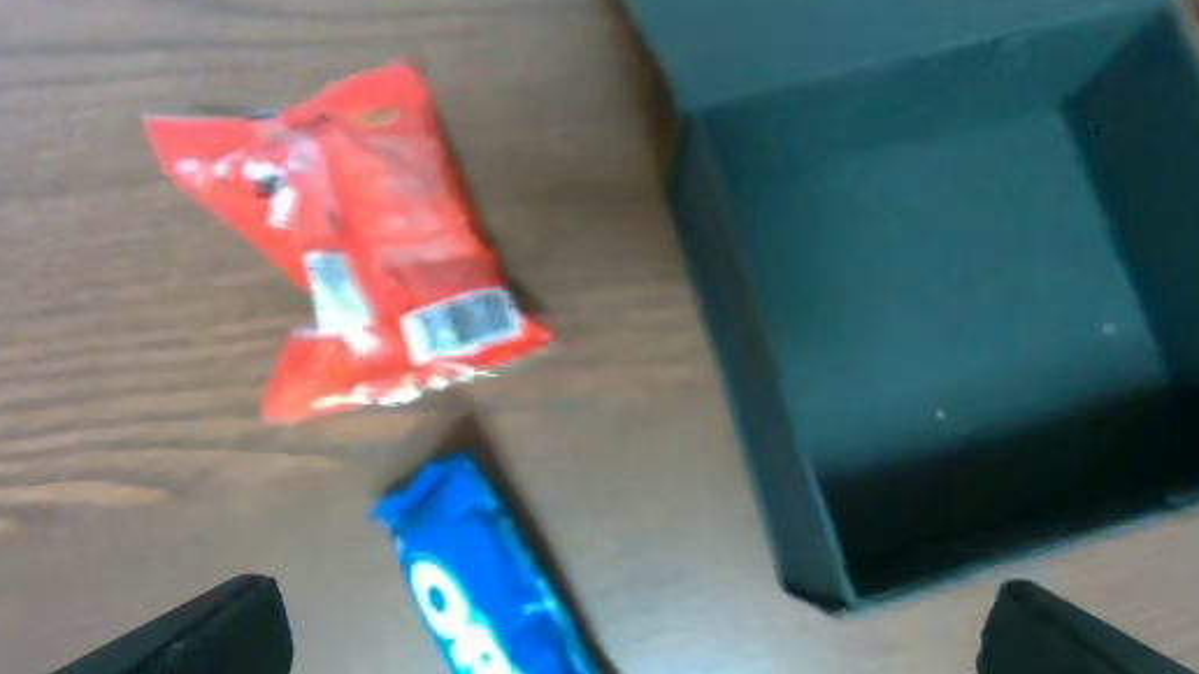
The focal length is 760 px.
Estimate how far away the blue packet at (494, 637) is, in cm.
26.5
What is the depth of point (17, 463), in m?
0.31
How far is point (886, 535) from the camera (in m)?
0.32
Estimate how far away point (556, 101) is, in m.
0.35
